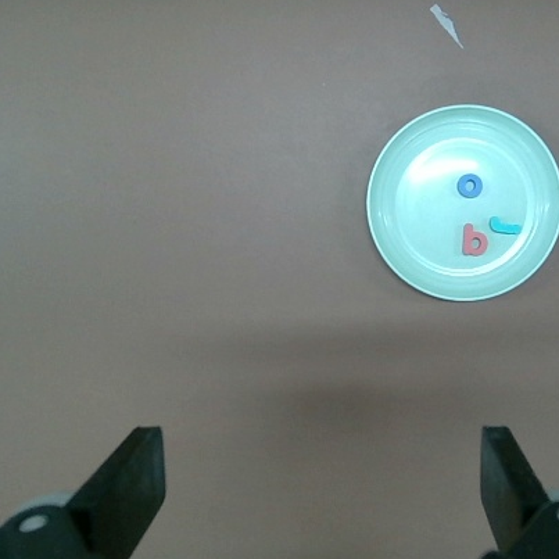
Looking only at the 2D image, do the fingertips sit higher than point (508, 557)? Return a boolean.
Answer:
true
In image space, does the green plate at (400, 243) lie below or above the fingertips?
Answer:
above
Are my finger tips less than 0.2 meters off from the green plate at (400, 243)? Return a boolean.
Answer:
false
